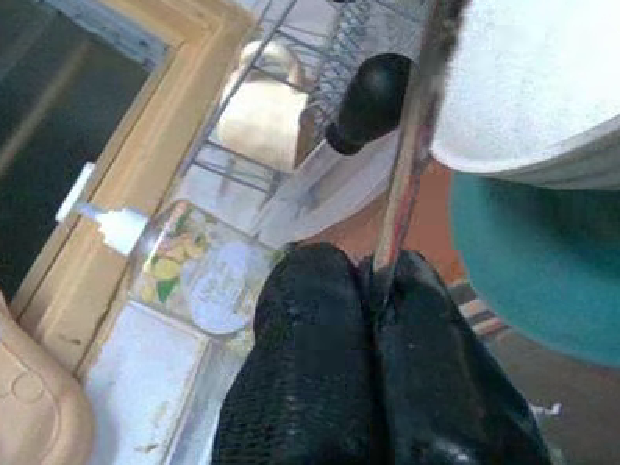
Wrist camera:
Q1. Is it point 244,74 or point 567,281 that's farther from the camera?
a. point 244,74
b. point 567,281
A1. a. point 244,74

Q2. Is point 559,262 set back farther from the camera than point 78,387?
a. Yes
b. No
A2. b. No

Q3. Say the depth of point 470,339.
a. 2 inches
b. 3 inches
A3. b. 3 inches

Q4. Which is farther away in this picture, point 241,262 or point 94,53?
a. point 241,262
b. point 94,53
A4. b. point 94,53

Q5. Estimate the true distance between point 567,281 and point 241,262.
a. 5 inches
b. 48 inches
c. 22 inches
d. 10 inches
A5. d. 10 inches

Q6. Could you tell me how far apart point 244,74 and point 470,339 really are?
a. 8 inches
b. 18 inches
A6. b. 18 inches

